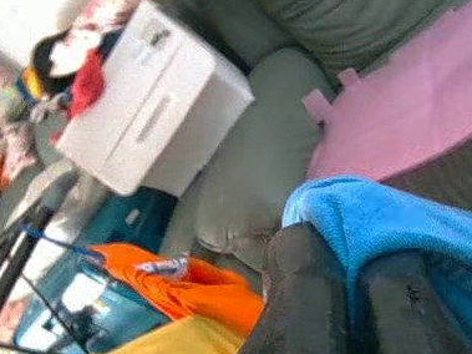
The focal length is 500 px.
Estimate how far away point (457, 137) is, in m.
0.69
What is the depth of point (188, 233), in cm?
99.5
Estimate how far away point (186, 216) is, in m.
1.04
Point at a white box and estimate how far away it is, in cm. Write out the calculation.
Location: (173, 99)
Endpoints: (103, 181), (203, 42)
Span in pixels = √((203 - 103)² + (181 - 42)²) = 171 px
True span ≈ 35.1 cm
Depth = focal length × true span / span in pixels = 500 × 35.1 / 171 = 102.6 cm
